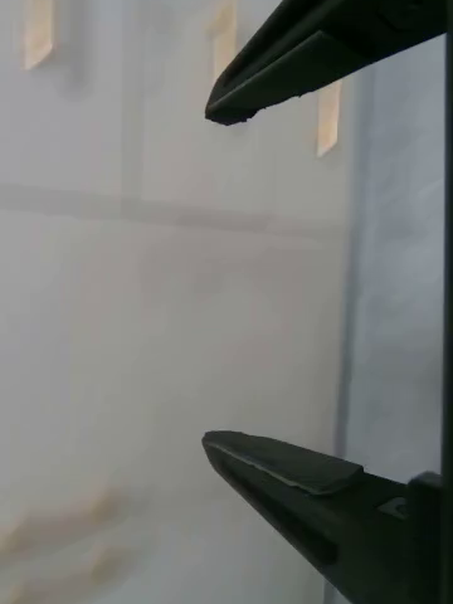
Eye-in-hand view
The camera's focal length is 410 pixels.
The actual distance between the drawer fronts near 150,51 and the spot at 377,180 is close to 19.0 inches.
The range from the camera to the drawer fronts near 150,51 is 20.6 inches.
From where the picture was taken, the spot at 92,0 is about 18.5 inches away.
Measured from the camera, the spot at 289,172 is 28.7 inches away.
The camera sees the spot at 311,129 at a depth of 30.6 inches.
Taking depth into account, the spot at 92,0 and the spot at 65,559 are 25.5 inches apart.
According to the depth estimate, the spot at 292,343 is 30.2 inches from the camera.
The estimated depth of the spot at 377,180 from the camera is 31.4 inches.
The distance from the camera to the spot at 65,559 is 18.9 inches.
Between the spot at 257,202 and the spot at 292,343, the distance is 10.4 inches.
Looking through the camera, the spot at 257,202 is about 26.8 inches away.
